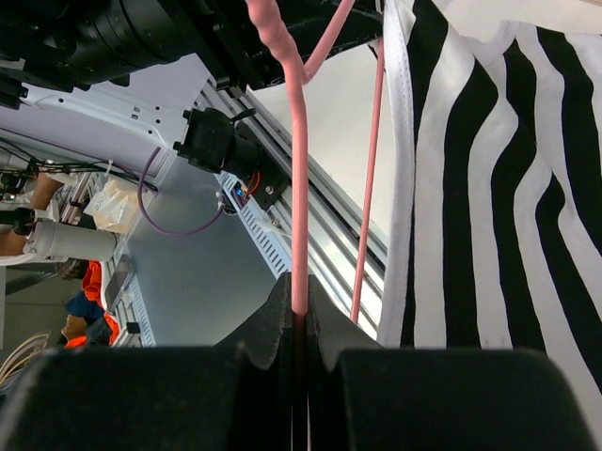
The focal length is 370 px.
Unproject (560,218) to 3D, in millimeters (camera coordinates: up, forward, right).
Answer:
(10, 326, 228)

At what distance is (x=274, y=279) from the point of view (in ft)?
1.84

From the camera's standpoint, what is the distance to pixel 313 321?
9.2 centimetres

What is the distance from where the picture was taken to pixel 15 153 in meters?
0.71

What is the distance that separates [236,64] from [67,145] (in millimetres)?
708

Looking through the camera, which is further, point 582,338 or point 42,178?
point 42,178

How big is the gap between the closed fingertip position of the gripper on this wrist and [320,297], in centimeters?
3.9

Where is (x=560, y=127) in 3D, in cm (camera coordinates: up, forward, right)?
(9.6, 34.0, 23.8)

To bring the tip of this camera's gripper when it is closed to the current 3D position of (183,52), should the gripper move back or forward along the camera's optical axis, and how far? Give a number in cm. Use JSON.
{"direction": "forward", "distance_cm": 7.3}

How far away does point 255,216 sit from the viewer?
2.024 ft

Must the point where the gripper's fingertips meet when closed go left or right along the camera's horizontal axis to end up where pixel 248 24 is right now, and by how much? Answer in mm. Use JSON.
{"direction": "left", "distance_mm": 30}

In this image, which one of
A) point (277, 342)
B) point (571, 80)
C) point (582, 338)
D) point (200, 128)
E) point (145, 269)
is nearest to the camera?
point (277, 342)

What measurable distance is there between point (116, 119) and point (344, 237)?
1.135 feet

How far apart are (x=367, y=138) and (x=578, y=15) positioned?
246 millimetres

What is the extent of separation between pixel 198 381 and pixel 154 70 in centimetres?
85.9

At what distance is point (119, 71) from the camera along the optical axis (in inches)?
9.58

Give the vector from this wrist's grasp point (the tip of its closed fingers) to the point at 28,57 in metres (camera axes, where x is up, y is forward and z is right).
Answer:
(0.127, 0.079, -0.171)

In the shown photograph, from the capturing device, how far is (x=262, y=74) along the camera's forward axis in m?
0.23

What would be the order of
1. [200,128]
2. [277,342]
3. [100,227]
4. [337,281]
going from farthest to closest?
[100,227] > [200,128] > [337,281] > [277,342]

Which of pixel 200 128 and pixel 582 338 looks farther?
pixel 200 128

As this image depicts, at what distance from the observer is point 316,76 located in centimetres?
58.9

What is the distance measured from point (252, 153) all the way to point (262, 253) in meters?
0.16

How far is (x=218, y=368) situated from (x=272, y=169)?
58.2cm

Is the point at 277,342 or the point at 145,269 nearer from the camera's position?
the point at 277,342

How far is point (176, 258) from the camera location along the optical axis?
0.76 metres

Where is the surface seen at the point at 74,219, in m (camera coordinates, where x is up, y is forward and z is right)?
(0.035, 1.268, -0.799)

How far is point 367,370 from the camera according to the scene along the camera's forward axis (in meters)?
0.03
